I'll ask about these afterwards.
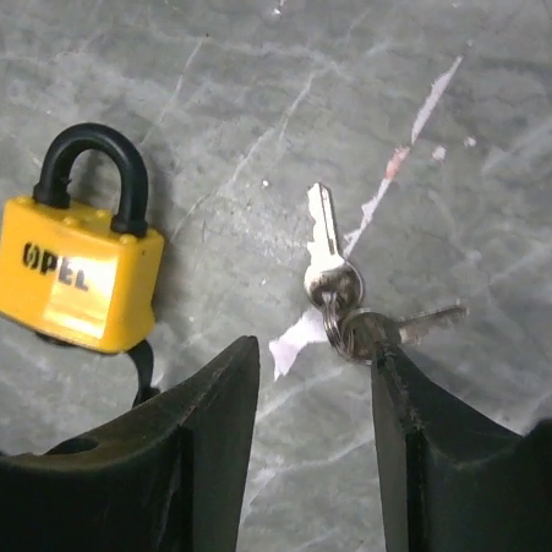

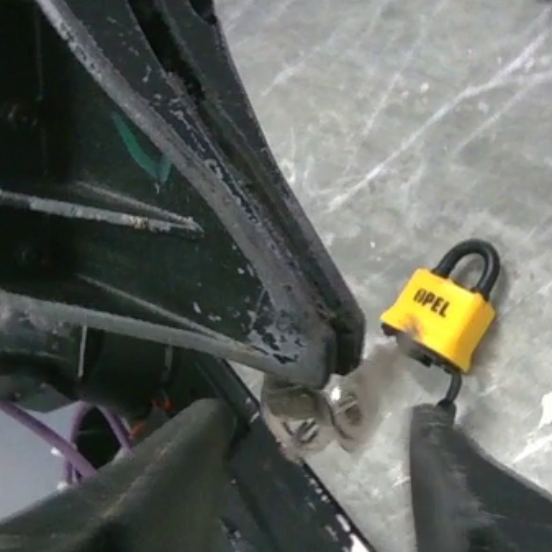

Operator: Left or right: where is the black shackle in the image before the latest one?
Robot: left
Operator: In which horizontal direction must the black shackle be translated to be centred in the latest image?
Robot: left
